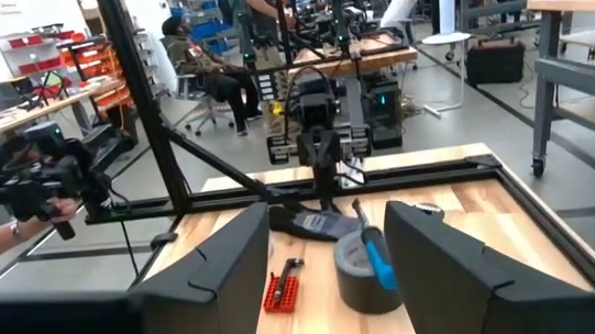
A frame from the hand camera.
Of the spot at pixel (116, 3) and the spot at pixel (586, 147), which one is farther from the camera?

the spot at pixel (586, 147)

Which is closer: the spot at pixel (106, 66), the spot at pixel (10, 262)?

the spot at pixel (10, 262)

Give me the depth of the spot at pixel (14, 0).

4.02 metres

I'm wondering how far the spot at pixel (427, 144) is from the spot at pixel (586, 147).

0.98 metres

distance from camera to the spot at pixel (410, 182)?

0.81 metres

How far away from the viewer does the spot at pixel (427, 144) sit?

2.78 metres

